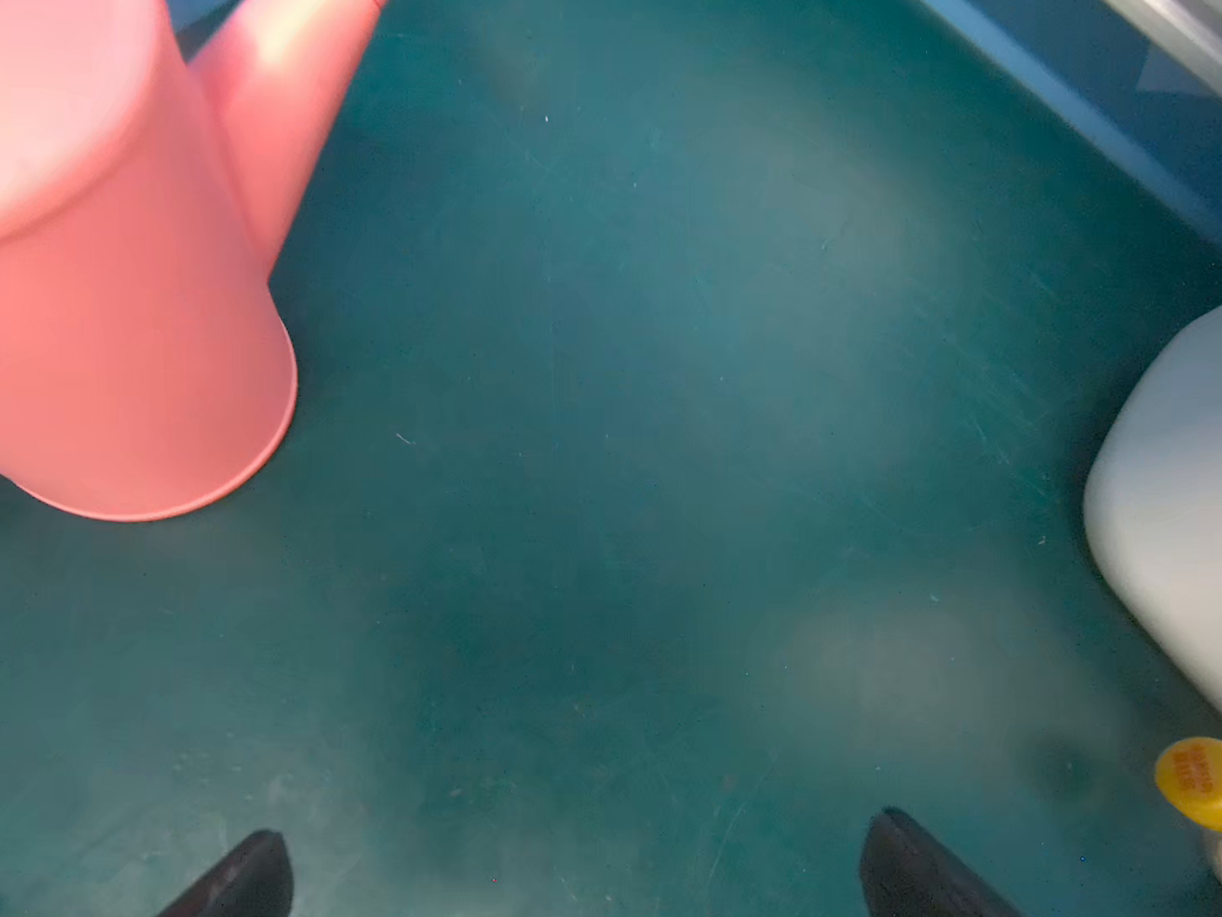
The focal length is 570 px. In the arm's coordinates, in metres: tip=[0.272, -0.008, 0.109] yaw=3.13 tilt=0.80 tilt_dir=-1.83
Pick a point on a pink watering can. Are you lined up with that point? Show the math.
Pink watering can: at (34, 195)
Where the gripper would land, going straight down: (485, 770)
Offset right in the image ≈ -0.087 m
Offset up in the image ≈ 0.090 m
Image right, in the arm's axes = (cos(yaw), sin(yaw)) = (cos(3.13), sin(3.13)) = (-1.000, 0.012)
Image up, in the arm's axes = (-sin(yaw), cos(yaw)) = (-0.012, -1.000)
Move = offset right × image right + offset up × image up = -0.087 × (-1.000, 0.012) + 0.090 × (-0.012, -1.000) = (0.086, -0.091) m
New position = tip + move = (0.272, -0.008) + (0.086, -0.091) = (0.358, -0.099) m
Distance to move = √(0.086² + (-0.091)²) = 0.125 m
Lined up (within 0.02 m)? 0.125 ≥ 0.02, so no
